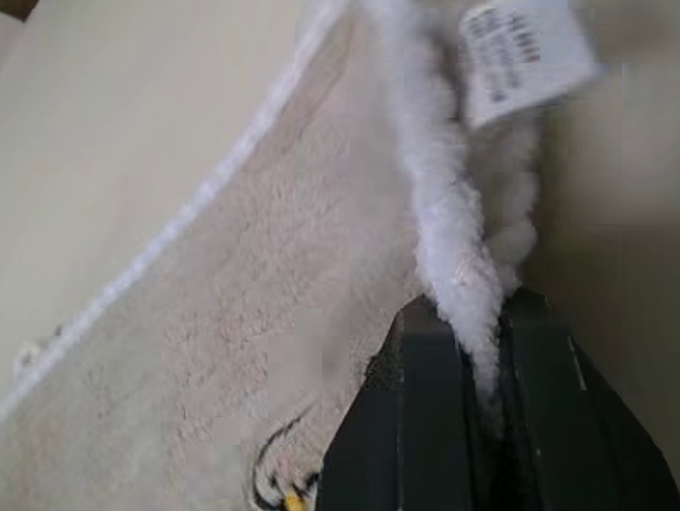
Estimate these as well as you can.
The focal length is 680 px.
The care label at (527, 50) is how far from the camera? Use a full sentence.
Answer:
The distance from the camera to the care label at (527, 50) is 3.7 inches.
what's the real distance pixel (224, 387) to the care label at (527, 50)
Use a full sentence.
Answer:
Going straight from pixel (224, 387) to the care label at (527, 50) covers 3.4 inches.
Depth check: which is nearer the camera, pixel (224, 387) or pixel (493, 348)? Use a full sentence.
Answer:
When pixel (224, 387) and pixel (493, 348) are compared by distance to the camera, the closer is pixel (493, 348).
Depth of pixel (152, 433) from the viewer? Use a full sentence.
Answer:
Looking through the camera, pixel (152, 433) is about 6.3 inches away.
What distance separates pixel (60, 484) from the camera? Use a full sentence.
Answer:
The depth of pixel (60, 484) is 7.3 inches.
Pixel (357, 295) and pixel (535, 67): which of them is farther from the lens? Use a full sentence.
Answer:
Seen from the camera, of pixel (357, 295) and pixel (535, 67) the further one is pixel (357, 295).
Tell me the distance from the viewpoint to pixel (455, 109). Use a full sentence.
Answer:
The camera is separated from pixel (455, 109) by 3.8 inches.
